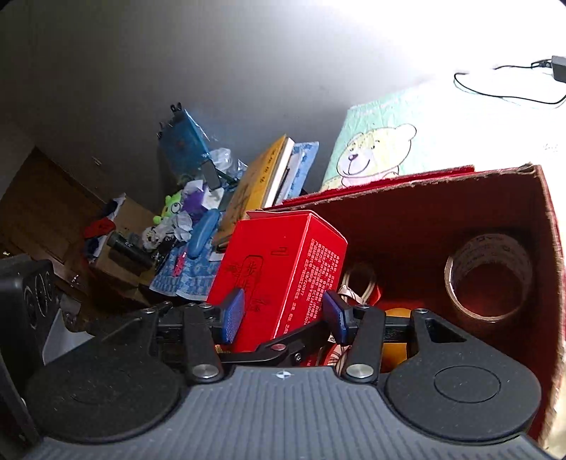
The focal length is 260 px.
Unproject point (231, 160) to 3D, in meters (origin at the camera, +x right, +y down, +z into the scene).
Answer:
(-0.168, -0.219, 0.798)

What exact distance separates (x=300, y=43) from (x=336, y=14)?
110 millimetres

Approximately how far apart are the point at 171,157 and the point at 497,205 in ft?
3.117

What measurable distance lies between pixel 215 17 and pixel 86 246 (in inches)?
40.92

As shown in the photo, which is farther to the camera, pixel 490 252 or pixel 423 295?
pixel 423 295

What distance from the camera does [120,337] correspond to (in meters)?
0.067

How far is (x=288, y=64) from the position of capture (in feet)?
1.703

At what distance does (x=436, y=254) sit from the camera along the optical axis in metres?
0.234

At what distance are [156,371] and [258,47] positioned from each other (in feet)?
2.081

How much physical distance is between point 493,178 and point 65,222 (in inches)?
101.99

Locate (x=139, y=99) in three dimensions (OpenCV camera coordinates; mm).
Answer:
(-516, -461, 746)

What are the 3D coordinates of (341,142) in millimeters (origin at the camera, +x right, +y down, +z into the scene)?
(114, -179, 510)

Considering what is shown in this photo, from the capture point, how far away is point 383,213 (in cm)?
21.6

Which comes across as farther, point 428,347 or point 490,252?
point 490,252

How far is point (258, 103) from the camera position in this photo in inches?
25.45

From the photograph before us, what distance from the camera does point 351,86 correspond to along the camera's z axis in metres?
0.516

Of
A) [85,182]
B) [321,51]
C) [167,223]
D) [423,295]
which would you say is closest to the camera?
[423,295]

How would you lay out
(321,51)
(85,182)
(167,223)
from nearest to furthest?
(321,51)
(167,223)
(85,182)

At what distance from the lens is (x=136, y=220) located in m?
1.061

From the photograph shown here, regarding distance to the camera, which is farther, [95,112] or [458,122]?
[95,112]

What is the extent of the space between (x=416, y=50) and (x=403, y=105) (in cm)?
12.4

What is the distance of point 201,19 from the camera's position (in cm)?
45.1

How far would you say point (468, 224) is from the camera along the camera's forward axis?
18.2 cm
